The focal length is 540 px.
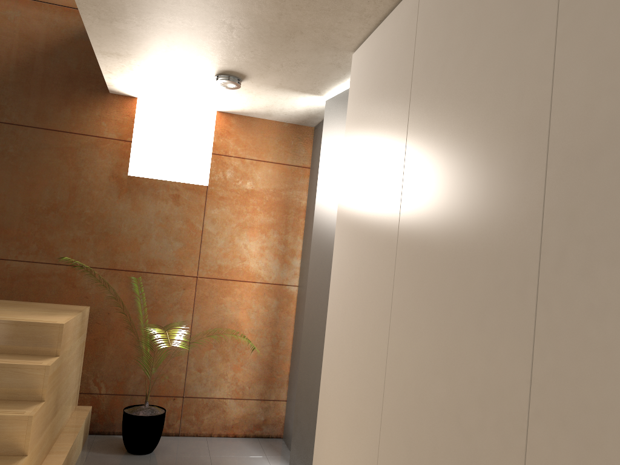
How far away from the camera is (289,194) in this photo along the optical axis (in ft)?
14.3

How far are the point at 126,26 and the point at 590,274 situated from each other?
2.57 m

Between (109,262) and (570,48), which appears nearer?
(570,48)

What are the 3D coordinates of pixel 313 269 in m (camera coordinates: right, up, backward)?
(0.02, -0.24, -3.47)

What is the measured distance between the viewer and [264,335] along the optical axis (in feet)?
14.0

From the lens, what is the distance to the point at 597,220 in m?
1.06

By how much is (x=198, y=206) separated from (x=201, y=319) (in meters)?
0.88

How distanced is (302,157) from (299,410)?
6.56 ft

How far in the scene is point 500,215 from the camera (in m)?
1.38

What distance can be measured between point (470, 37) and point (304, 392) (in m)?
2.42

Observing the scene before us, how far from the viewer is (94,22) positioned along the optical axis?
279cm

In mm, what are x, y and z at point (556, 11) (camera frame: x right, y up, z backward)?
(577, 519, -1259)

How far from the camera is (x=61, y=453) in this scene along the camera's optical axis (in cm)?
300

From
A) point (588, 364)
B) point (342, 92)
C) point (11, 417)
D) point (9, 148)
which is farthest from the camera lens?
point (9, 148)

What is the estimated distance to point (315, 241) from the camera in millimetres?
3489

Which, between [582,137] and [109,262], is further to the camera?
[109,262]

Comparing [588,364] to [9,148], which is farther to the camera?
[9,148]

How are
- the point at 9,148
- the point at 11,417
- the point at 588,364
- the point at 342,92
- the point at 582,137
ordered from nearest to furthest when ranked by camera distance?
the point at 588,364, the point at 582,137, the point at 11,417, the point at 342,92, the point at 9,148

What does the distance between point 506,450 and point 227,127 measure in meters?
3.47

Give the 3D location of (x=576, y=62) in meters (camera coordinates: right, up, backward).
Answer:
(0.58, 0.37, -1.17)

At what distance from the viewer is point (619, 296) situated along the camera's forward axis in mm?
991

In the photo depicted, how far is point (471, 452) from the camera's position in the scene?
4.55ft

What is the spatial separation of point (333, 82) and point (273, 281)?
5.57ft
